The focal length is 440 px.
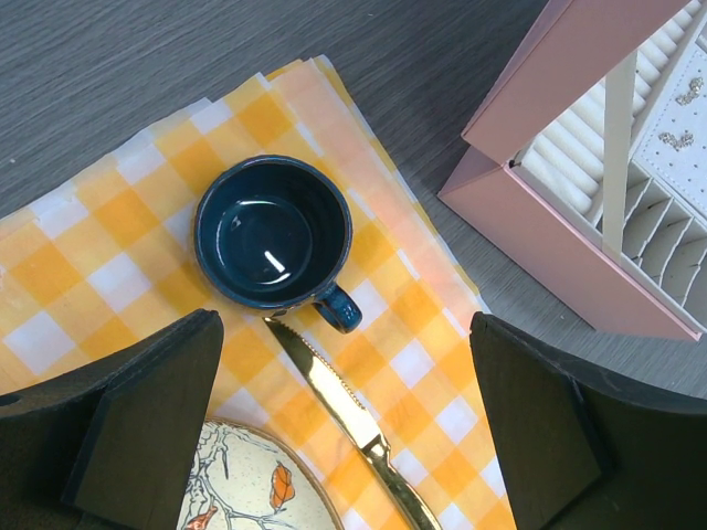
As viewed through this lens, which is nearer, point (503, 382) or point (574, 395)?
point (574, 395)

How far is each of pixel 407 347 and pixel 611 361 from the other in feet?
0.58

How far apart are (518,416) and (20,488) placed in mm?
100

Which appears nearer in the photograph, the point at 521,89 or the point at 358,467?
the point at 521,89

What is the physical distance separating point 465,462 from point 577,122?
0.23 meters

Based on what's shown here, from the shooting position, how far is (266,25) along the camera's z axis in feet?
0.92

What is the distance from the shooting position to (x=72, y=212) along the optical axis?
23.6cm

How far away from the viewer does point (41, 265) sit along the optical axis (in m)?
0.23

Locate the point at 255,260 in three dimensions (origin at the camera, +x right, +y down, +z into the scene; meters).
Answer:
(-0.060, -0.004, 0.262)

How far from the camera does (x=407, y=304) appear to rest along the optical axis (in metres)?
0.29

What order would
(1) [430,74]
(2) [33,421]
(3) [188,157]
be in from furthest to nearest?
1. (1) [430,74]
2. (3) [188,157]
3. (2) [33,421]

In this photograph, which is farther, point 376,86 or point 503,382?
point 376,86

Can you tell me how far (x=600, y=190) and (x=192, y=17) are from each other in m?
0.27

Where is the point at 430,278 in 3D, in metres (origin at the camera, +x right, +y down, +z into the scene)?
(0.051, 0.008, 0.294)

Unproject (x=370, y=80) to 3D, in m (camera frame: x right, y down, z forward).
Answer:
(0.011, -0.129, 0.297)

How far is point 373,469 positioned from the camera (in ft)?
0.90

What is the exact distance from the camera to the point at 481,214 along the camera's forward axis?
289 millimetres

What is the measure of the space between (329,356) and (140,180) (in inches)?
6.00

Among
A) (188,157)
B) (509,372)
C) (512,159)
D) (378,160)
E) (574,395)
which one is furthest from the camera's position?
(378,160)

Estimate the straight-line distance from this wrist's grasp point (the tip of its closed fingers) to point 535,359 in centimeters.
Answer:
6.8

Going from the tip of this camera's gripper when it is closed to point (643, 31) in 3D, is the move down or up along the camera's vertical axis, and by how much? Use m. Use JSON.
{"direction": "up", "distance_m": 0.091}

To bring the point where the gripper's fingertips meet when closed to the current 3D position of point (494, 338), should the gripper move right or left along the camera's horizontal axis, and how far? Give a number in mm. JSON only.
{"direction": "right", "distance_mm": 44}

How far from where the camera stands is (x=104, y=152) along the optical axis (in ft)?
0.81

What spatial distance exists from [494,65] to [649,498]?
1.080 ft

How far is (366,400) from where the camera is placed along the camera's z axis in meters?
0.28

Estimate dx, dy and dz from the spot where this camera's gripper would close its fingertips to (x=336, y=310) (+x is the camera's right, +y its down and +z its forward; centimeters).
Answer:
(-0.6, 0.4, 7.3)

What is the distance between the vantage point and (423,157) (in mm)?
305
